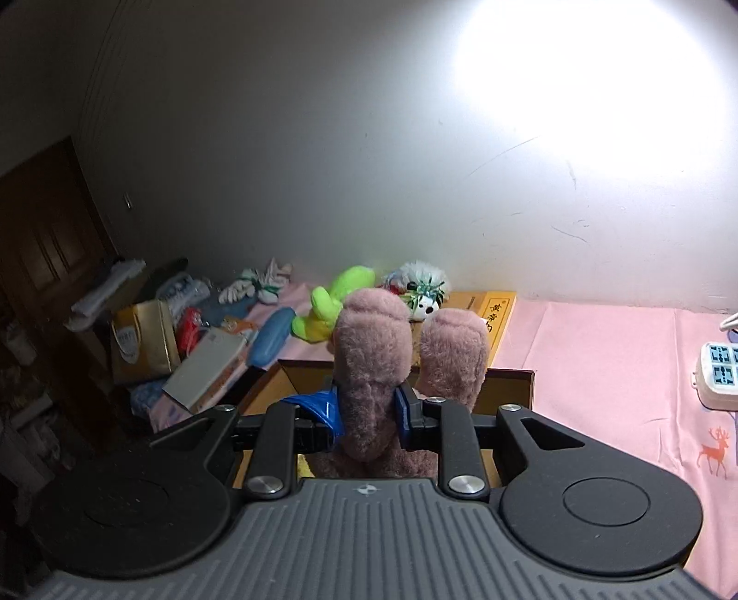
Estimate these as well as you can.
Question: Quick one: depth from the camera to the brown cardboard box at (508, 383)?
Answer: about 321 mm

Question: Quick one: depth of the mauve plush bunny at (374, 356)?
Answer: about 118 mm

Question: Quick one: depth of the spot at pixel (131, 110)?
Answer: about 946 mm

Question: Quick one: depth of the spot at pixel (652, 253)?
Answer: about 395 mm

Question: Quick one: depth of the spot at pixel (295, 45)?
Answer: about 522 mm

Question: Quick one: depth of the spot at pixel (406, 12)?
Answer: about 396 mm

